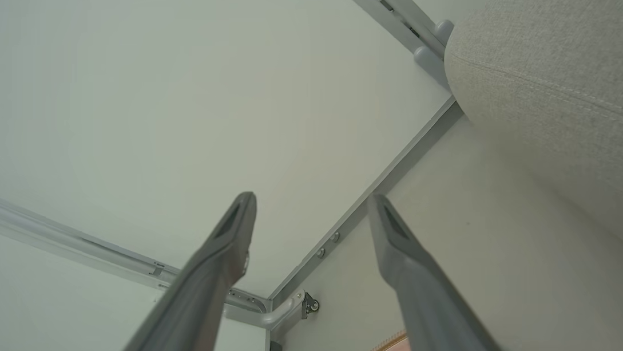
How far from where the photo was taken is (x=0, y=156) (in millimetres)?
632

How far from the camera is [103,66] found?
0.578m

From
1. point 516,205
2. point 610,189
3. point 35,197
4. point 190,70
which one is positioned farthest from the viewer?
point 35,197

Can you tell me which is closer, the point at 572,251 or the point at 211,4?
the point at 572,251

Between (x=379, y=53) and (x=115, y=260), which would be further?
(x=115, y=260)

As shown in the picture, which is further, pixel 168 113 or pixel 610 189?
pixel 168 113

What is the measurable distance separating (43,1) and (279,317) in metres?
0.958

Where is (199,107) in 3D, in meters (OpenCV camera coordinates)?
(-0.261, -0.160, 0.648)

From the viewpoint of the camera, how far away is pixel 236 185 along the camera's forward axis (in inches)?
29.88

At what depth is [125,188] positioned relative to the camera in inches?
28.71

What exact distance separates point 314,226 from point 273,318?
317 millimetres

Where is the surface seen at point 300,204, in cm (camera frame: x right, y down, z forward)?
(-3.0, 8.3, 80.9)

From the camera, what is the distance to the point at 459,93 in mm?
382

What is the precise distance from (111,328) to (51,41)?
2.139 ft

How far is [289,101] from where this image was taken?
66.3 cm

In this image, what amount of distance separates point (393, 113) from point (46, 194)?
936 millimetres

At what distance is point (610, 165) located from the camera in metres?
0.188

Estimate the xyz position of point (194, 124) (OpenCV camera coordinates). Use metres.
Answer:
(-0.282, -0.123, 0.667)

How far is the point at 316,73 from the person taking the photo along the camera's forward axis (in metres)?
0.637

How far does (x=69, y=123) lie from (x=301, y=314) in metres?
0.790

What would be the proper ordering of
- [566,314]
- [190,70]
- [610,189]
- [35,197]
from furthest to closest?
[35,197], [190,70], [566,314], [610,189]

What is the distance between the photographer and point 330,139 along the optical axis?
719 millimetres

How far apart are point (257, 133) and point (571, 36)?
588 millimetres
